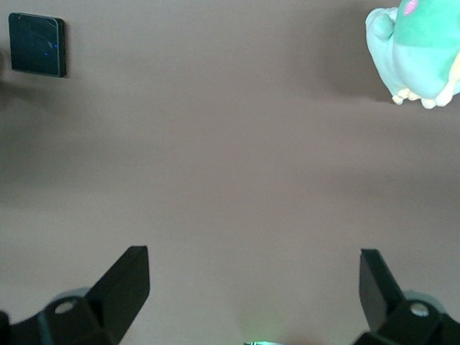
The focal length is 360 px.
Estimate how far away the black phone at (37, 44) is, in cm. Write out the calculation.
Real size ≈ 8.3 cm
Edges: (36, 15), (38, 73)
Size in pixels = √((38 - 36)² + (73 - 15)²) = 58 px
Distance = focal length · real size / size in pixels = 360 · 8.3 / 58 = 51.5 cm
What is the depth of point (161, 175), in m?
0.575
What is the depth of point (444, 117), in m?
0.531
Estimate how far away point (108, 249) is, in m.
0.615
